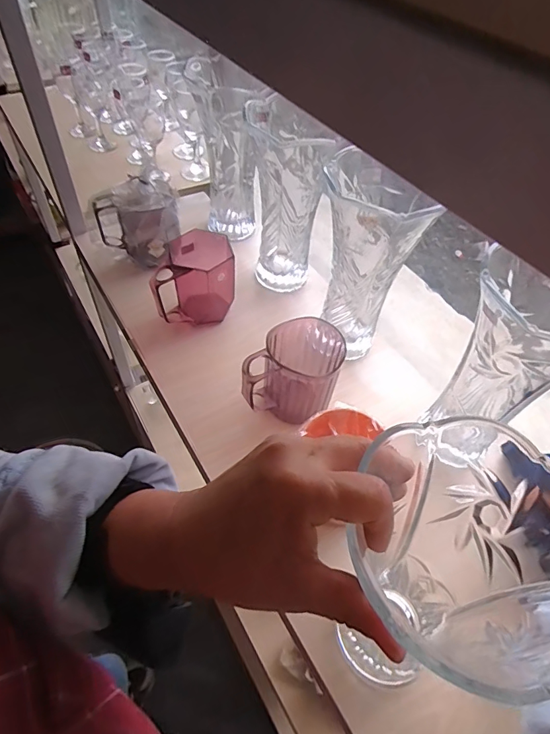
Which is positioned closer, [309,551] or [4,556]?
[309,551]

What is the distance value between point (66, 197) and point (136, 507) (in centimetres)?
119.5

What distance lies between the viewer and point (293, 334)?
0.485 metres

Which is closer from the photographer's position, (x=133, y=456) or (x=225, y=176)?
(x=133, y=456)

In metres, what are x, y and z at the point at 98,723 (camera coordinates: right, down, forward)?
(-0.099, 0.199, 0.245)

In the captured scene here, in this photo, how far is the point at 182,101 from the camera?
0.803 meters

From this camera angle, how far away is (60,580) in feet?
0.737

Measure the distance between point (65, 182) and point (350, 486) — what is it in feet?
4.095

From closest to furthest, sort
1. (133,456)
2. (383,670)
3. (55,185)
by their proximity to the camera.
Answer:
(133,456)
(383,670)
(55,185)

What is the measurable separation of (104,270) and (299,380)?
38.4 centimetres

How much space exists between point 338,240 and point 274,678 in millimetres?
672

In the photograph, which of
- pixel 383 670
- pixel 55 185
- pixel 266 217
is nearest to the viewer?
pixel 383 670

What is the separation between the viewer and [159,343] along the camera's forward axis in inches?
22.43

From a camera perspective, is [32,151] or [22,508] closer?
[22,508]

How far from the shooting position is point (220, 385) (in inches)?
21.14

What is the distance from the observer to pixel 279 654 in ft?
2.301

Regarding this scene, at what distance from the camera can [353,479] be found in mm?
198

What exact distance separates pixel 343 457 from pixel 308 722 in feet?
2.167

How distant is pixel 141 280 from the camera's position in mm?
630

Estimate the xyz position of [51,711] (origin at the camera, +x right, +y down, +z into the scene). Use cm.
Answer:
(-11.5, 17.6, 22.3)

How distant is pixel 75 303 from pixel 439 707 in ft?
5.601

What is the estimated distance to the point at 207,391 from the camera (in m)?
0.531

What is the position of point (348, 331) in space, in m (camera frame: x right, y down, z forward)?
(0.089, -0.044, 0.525)
